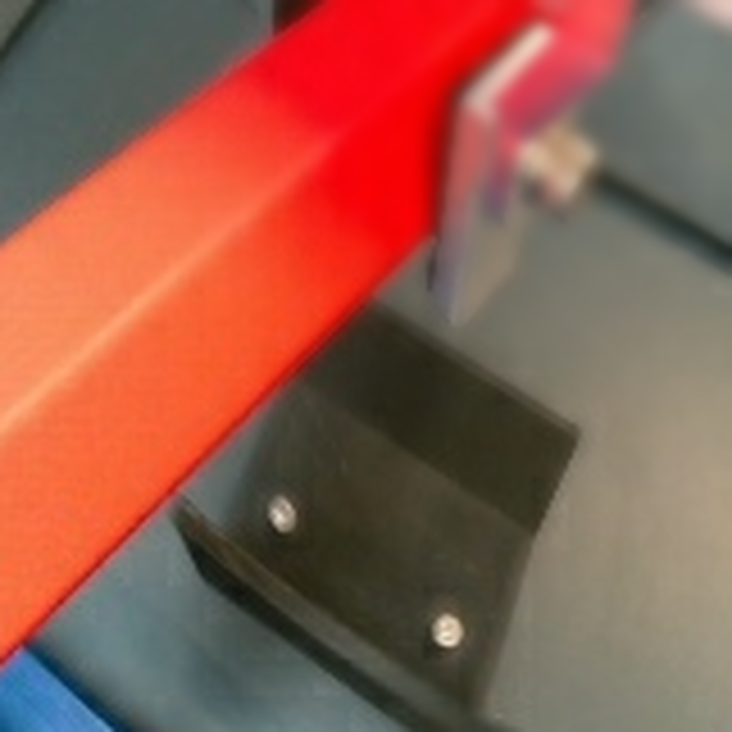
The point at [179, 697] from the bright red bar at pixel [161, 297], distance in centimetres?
21.2 cm
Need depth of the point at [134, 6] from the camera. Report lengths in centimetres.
38.6 cm
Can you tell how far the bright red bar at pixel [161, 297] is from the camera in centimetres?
10.2 cm
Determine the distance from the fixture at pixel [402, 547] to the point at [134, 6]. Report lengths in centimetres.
26.7 cm
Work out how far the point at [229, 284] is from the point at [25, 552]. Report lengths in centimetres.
4.2 cm
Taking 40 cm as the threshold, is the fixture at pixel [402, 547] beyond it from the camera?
No
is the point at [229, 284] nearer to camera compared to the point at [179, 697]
Yes
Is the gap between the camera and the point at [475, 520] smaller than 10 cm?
No
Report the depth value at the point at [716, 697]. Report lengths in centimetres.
29.8 cm
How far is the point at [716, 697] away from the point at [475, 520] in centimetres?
11.1 cm
